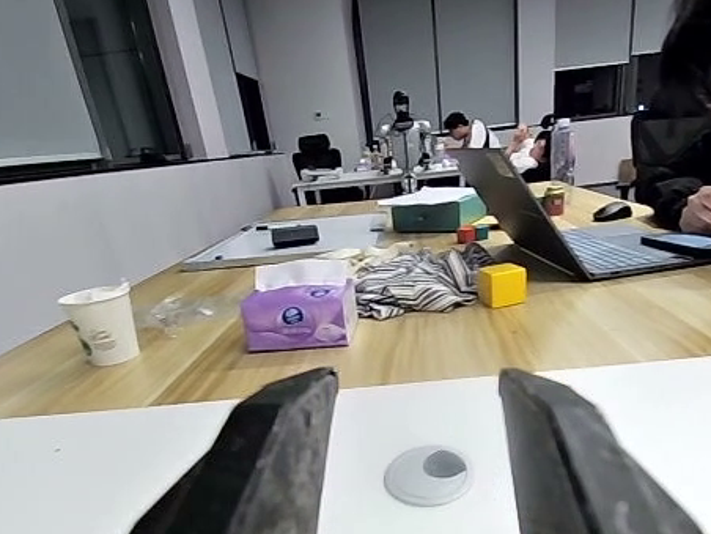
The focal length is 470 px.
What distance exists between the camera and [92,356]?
1.856ft

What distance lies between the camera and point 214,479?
2.41 inches

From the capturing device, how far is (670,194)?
85.9 centimetres

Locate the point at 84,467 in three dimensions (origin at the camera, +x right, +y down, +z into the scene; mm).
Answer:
(-195, 145, 349)

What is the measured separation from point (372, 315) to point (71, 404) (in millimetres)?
333

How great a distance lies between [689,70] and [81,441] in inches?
31.48

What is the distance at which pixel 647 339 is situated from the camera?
0.432m

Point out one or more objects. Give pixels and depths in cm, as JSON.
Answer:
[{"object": "grey disc", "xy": [427, 476], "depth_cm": 28.2}]

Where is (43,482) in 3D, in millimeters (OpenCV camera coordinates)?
(-217, 151, 339)

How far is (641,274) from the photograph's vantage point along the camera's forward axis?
624 millimetres

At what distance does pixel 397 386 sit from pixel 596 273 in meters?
0.386

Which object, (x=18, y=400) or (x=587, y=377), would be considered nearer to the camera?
(x=587, y=377)

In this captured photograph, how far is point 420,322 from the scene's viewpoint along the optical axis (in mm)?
570

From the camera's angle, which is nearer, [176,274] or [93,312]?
[93,312]

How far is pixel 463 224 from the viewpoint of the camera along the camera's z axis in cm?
106.4

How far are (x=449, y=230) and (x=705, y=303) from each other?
61.8 centimetres

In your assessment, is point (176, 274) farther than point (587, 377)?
Yes

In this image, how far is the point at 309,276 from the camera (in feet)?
1.981
